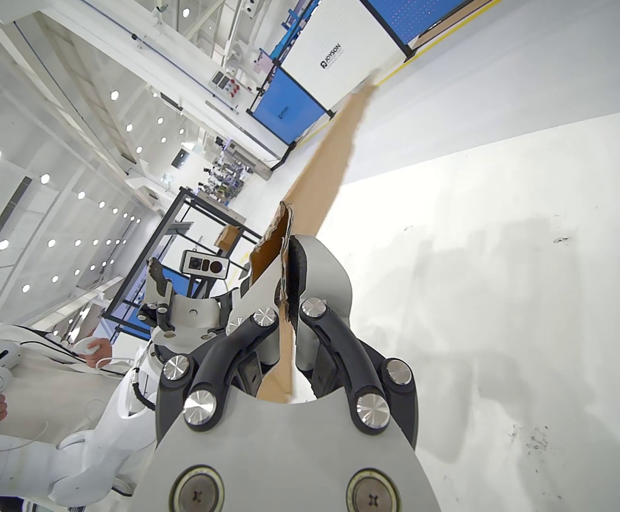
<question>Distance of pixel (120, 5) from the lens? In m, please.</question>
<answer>approx. 2.24 m</answer>
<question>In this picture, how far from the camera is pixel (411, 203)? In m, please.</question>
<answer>approx. 0.36 m</answer>
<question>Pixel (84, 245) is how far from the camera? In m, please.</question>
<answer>approx. 5.18 m</answer>
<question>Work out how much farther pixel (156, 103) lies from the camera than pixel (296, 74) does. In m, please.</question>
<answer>approx. 2.07 m</answer>
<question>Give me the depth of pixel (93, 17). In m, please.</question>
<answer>approx. 2.07 m</answer>
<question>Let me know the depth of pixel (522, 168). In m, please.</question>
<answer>approx. 0.24 m</answer>
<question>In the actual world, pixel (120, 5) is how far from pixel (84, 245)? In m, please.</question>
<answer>approx. 4.88 m</answer>
